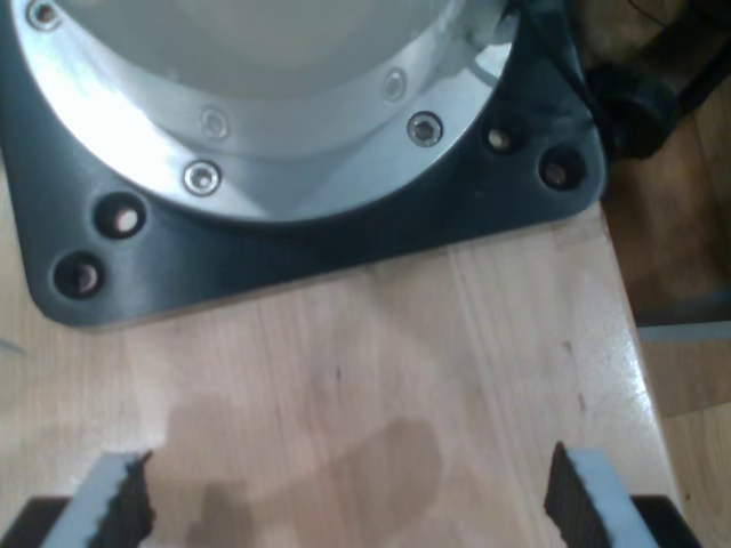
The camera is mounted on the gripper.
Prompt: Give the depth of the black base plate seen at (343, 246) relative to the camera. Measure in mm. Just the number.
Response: 175

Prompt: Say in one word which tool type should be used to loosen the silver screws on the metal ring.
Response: Hex

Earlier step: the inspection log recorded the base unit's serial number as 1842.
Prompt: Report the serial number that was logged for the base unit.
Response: The logged serial number for the base unit is 1842.

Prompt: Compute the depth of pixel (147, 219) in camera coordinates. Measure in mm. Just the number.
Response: 173

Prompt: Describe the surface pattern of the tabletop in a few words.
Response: pale wood grain

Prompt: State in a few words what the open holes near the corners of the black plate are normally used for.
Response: bolting the plate down

